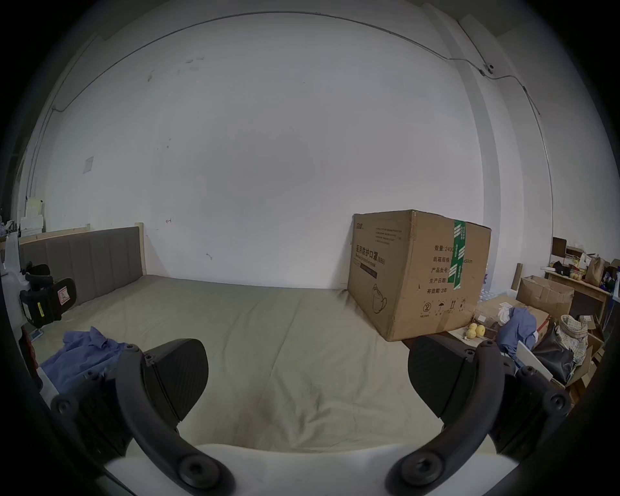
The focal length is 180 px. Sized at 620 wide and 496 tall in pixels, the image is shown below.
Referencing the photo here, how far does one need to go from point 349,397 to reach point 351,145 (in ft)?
4.177

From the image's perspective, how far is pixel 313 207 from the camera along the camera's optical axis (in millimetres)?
1102

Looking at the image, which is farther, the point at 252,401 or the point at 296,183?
the point at 296,183

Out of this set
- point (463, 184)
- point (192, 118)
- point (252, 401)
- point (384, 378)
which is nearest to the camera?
point (252, 401)

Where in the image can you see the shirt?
[84,352]

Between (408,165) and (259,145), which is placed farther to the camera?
(408,165)

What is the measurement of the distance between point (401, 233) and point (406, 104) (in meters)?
1.258

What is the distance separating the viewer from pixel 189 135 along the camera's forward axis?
3.041 ft

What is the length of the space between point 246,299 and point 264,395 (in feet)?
1.964

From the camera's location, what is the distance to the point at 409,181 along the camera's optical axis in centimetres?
113.3

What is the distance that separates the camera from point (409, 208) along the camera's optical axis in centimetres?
116.5

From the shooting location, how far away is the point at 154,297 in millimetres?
710

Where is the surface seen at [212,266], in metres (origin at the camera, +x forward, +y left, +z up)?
(1.084, 0.633, -0.115)

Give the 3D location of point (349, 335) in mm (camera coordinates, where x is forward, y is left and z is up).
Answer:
(648, -153, -335)

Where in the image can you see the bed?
[362,368]

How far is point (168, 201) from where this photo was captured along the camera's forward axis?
3.223 feet

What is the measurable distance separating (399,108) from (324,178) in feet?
2.917

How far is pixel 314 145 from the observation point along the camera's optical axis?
104.1cm

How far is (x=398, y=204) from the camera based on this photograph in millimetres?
1150
